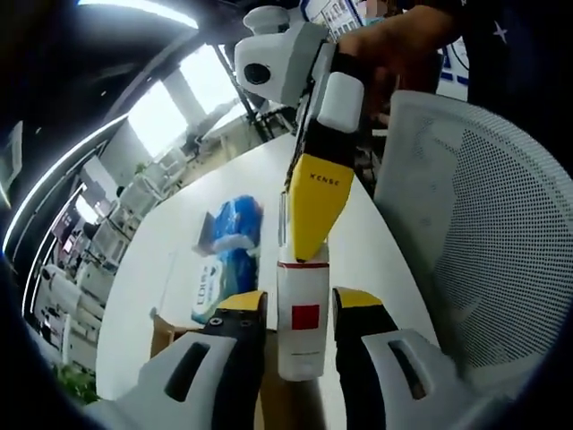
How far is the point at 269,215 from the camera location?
44.1cm

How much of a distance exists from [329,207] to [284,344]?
0.080m

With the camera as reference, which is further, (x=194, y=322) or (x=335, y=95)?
(x=194, y=322)

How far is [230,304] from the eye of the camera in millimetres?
85

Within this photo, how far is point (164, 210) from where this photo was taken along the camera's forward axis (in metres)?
0.805

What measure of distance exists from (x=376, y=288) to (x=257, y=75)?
0.942 feet

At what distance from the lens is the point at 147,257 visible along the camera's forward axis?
56.0cm

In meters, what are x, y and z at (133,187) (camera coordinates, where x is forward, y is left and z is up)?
(2.096, 2.443, 0.296)

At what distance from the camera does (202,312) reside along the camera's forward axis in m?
0.239

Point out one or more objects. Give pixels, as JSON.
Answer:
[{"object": "mesh chair", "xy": [483, 233]}]

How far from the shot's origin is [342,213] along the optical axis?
35.8 centimetres

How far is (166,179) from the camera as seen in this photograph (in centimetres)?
279.9

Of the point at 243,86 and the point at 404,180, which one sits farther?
the point at 404,180

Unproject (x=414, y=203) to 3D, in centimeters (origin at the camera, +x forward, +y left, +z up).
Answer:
(24.8, -18.2, 0.5)

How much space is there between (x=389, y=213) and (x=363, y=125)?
0.884 feet

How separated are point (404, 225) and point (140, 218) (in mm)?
2894

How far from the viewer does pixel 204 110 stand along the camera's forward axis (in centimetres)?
406.0

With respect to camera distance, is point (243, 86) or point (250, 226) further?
point (250, 226)
